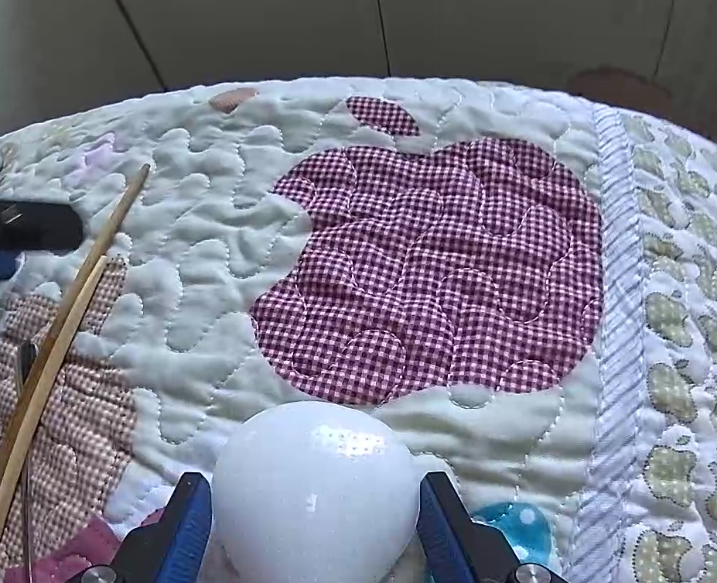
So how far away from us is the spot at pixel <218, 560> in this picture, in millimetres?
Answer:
Estimated at 115 millimetres.
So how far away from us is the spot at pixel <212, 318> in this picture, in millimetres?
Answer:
Estimated at 160 millimetres.
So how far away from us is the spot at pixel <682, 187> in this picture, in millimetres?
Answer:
Estimated at 168 millimetres.
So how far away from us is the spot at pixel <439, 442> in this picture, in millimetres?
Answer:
Estimated at 126 millimetres.
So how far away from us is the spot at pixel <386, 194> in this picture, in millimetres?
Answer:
Estimated at 181 millimetres.
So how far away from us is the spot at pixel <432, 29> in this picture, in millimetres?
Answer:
Estimated at 687 millimetres.
